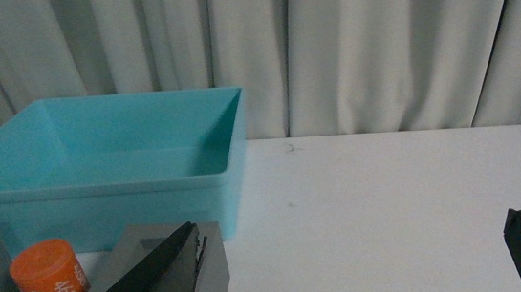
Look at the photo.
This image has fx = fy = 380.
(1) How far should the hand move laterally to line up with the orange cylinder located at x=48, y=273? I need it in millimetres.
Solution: 227 mm to the left
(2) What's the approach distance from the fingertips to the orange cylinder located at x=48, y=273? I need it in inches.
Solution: 5.6 in
